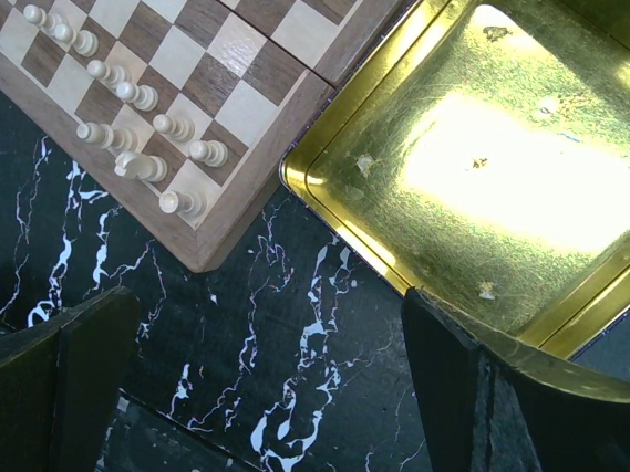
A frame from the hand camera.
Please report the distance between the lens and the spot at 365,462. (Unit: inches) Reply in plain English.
12.0 inches, roughly.
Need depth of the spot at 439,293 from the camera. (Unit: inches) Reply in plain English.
The spot at 439,293 sits about 11.2 inches away.
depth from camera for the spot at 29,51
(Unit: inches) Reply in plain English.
About 13.1 inches.
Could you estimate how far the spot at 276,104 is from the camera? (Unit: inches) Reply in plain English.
About 11.2 inches.
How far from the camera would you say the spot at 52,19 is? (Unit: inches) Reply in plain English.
Roughly 12.5 inches from the viewpoint.
